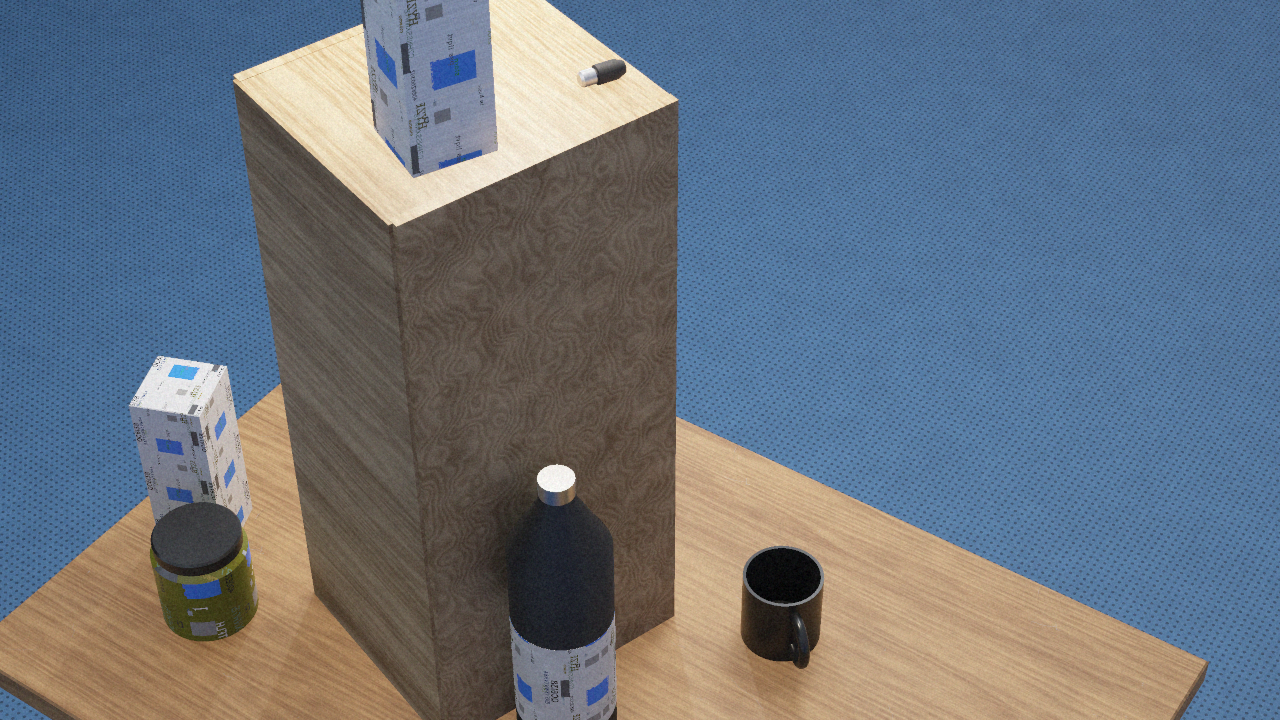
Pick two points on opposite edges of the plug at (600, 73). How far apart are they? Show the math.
Real size ≈ 3.8 cm
Edge pixels: (577, 80), (625, 66)
Size in the image = sqrt((625 - 577)^2 + (80 - 66)^2) = 50 px
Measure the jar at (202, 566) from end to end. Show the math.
Real size ≈ 12.7 cm
Edge pixels: (190, 503), (217, 639)
Size in the image = sqrt((217 - 190)^2 + (639 - 503)^2) = 139 px
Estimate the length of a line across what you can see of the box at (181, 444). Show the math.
Real size ≈ 9.3 cm
Edge pixels: (139, 452), (238, 434)
Size in the image = sqrt((238 - 139)^2 + (452 - 434)^2) = 101 px
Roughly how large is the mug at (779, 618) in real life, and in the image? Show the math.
Real size ≈ 10.4 cm
Edge pixels: (777, 660), (785, 546)
Size in the image = sqrt((785 - 777)^2 + (660 - 546)^2) = 114 px
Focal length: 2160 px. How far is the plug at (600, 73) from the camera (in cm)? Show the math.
Distance from the camera = focal length * real size / size in the image = 2160 * 3.8 / 50 = 164.2 cm
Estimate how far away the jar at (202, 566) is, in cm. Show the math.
Distance from the camera = focal length * real size / size in the image = 2160 * 12.7 / 139 = 197.4 cm
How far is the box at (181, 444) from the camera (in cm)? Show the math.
Distance from the camera = focal length * real size / size in the image = 2160 * 9.3 / 101 = 198.9 cm
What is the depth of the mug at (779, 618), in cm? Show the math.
Distance from the camera = focal length * real size / size in the image = 2160 * 10.4 / 114 = 197.1 cm
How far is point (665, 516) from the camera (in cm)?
189.9
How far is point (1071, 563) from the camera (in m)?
2.887
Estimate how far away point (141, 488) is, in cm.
300.0
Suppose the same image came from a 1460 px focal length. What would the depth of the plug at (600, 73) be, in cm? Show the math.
Distance from the camera = focal length * real size / size in the image = 1460 * 3.8 / 50 = 111.0 cm
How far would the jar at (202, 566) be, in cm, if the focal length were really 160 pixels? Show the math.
Distance from the camera = focal length * real size / size in the image = 160 * 12.7 / 139 = 14.6 cm
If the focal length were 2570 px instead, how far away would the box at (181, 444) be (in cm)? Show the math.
Distance from the camera = focal length * real size / size in the image = 2570 * 9.3 / 101 = 236.6 cm
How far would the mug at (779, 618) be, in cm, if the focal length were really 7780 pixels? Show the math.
Distance from the camera = focal length * real size / size in the image = 7780 * 10.4 / 114 = 709.8 cm
